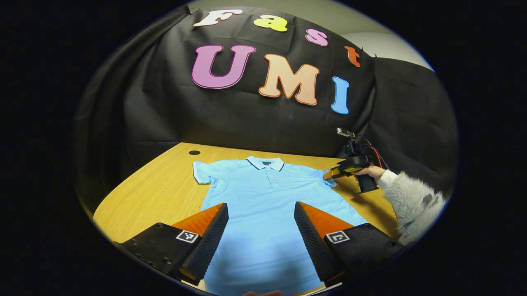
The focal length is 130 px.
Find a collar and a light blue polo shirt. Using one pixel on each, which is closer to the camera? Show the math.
Collar: pixel (277, 163), depth ≈ 52.4 cm
Light blue polo shirt: pixel (248, 181), depth ≈ 36.9 cm
Comparison: 36.9 < 52.4
Answer: light blue polo shirt
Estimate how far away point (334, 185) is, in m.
0.41
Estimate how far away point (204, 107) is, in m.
0.55
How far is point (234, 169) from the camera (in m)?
0.43
